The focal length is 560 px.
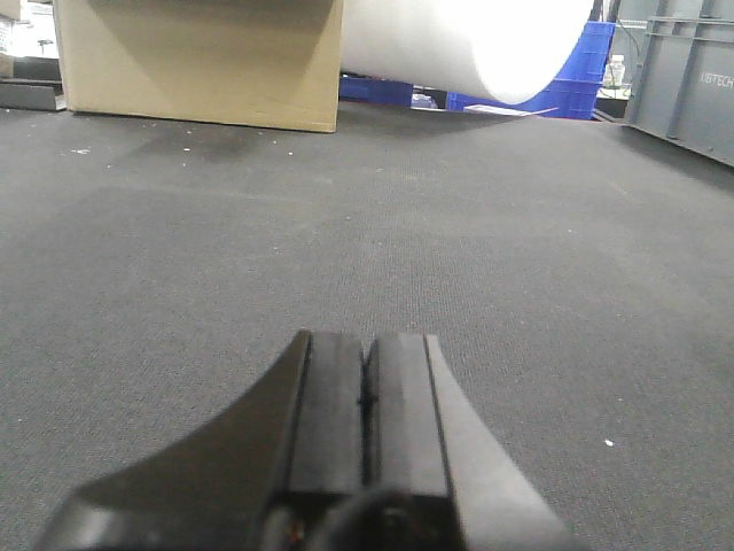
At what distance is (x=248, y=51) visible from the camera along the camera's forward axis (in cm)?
93.3

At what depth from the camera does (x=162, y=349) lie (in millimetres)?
354

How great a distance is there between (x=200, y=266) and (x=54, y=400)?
0.178 metres

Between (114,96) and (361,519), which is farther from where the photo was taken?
(114,96)

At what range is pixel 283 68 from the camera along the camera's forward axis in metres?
0.944

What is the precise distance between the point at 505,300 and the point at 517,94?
837 millimetres

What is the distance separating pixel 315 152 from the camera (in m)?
0.856

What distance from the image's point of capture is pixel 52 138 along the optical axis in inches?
32.25

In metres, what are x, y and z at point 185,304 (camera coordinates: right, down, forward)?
(-0.121, 0.039, 0.408)

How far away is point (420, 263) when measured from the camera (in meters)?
0.507

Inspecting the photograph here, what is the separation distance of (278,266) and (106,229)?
176 millimetres

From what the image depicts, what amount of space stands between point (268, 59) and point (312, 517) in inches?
37.24

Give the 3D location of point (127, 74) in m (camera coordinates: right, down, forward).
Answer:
(-0.373, -0.291, 0.940)

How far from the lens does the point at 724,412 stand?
13.40 inches

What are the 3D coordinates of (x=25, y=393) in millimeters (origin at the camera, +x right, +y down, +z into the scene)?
(-178, 77, 309)

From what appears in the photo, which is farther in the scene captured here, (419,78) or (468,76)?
(419,78)

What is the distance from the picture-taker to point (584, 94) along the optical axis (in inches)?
60.21

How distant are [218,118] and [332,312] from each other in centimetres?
65.5

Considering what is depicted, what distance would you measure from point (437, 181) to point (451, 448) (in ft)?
2.274

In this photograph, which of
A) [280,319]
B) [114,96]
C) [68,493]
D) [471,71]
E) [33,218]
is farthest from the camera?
[471,71]

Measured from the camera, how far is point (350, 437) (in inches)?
3.21

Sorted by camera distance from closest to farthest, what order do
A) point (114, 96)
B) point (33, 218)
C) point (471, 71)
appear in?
1. point (33, 218)
2. point (114, 96)
3. point (471, 71)

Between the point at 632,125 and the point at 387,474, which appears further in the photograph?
the point at 632,125
